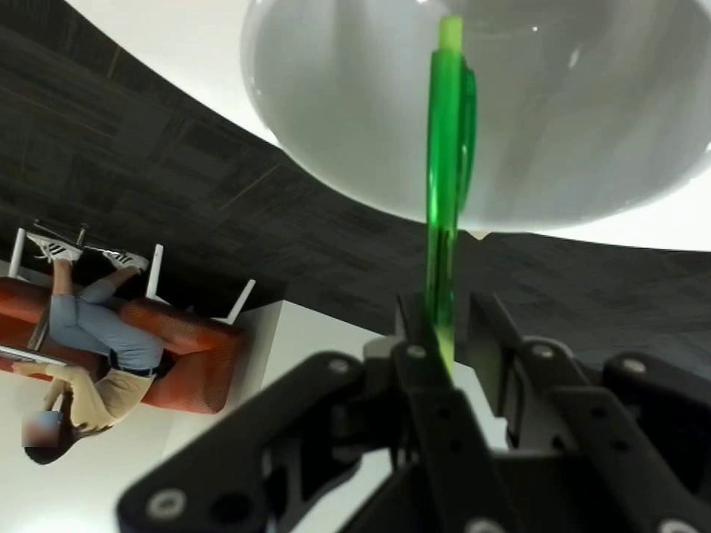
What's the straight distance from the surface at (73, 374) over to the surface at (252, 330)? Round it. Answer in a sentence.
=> The vector from the surface at (73, 374) to the surface at (252, 330) has a length of 4 feet.
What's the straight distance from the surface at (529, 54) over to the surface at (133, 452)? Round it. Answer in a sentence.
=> The vector from the surface at (529, 54) to the surface at (133, 452) has a length of 17 feet.
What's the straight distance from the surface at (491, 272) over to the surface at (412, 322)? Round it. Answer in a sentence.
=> The vector from the surface at (491, 272) to the surface at (412, 322) has a length of 10 feet.
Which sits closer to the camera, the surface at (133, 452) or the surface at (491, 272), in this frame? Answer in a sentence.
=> In this photo, of the surface at (133, 452) and the surface at (491, 272), the one closer to the camera is the surface at (491, 272).
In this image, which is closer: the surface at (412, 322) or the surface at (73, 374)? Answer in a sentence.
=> Comparing how far the surface at (412, 322) and the surface at (73, 374) are from the camera, the nearer is the surface at (412, 322).
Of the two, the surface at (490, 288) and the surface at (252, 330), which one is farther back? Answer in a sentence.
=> Out of the surface at (490, 288) and the surface at (252, 330), the one further from the camera is the surface at (252, 330).
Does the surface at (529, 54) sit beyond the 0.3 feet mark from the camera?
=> Yep.
